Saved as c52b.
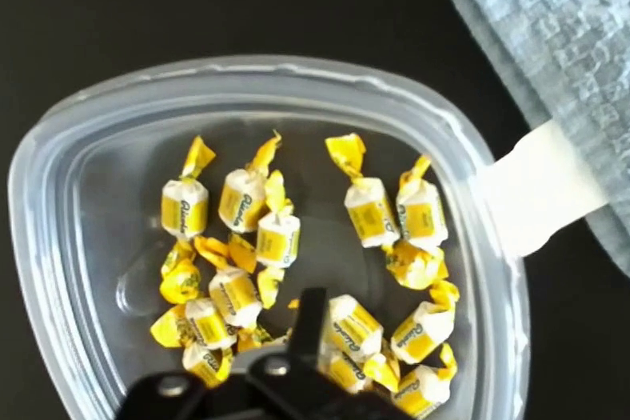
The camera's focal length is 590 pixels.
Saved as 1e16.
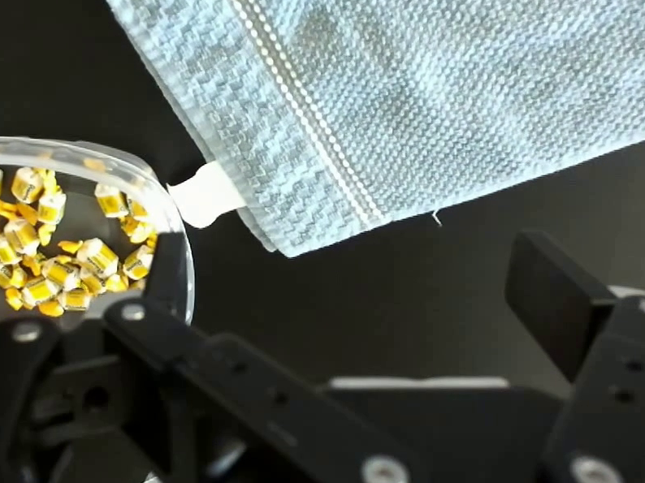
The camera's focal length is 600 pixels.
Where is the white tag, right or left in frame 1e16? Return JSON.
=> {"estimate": "left"}
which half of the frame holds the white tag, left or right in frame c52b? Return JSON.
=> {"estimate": "right"}
